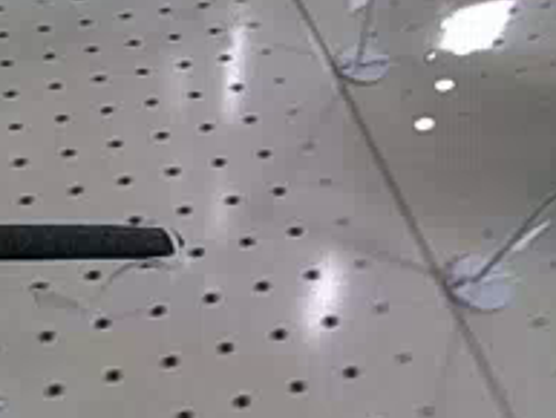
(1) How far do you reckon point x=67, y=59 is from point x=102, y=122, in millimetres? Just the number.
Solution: 64
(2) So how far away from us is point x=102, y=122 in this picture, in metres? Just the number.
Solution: 0.387
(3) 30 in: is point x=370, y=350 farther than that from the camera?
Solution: no
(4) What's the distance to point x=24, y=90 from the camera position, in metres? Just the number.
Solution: 0.395
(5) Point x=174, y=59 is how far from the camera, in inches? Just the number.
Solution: 16.8
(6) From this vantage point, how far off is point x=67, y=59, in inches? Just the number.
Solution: 16.4
